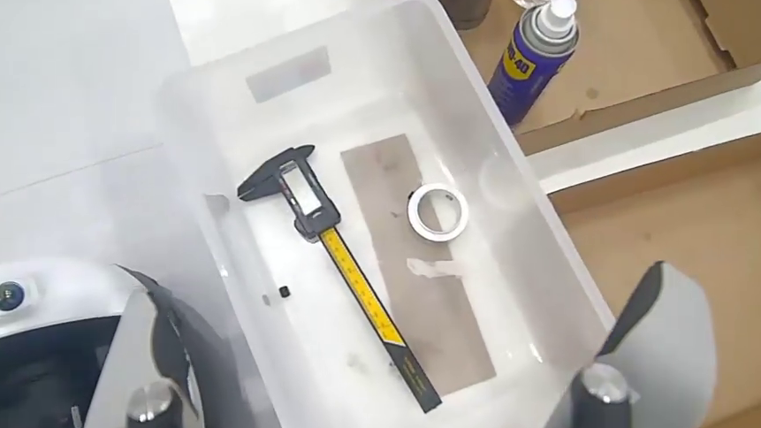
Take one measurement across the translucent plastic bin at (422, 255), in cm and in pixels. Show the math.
Physical size ≈ 19.7 cm
Edges: (242, 328), (550, 205)
Size in pixels = sqrt((550 - 242)^2 + (328 - 205)^2) = 332 px
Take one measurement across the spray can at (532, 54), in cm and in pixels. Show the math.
Physical size ≈ 4.0 cm
Edges: (511, 38), (557, 73)
Size in pixels = sqrt((557 - 511)^2 + (73 - 38)^2) = 58 px
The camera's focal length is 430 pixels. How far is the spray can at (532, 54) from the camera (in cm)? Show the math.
Distance = focal length * physical size / size in pixels = 430 * 4.0 / 58 = 29.7 cm
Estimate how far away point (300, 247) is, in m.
0.34
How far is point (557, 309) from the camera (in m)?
0.29
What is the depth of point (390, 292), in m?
0.34
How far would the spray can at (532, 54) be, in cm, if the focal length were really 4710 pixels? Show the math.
Distance = focal length * physical size / size in pixels = 4710 * 4.0 / 58 = 324.8 cm
